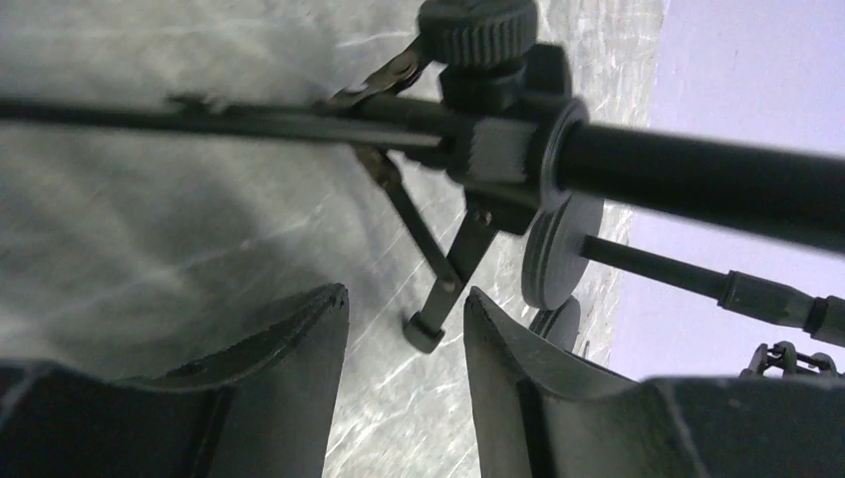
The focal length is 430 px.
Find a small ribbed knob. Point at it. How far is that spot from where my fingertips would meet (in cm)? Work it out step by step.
Where the fingertips would meet: pixel (403, 292), depth ≈ 14.9 cm
Small ribbed knob: pixel (476, 32), depth ≈ 7.3 cm
Forward = object depth - fingertip depth = 7.3 - 14.9 = -7.6 cm
Right of the fingertips ≈ 1.6 cm
Down from the fingertips ≈ -5.3 cm
Total distance = sqrt(forward^2 + right^2 + down^2) = sqrt((-7.6)^2 + 1.6^2 + (-5.3)^2) = 9.4 cm
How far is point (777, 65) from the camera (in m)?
0.359
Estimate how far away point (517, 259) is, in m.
0.275
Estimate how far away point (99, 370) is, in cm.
9.6
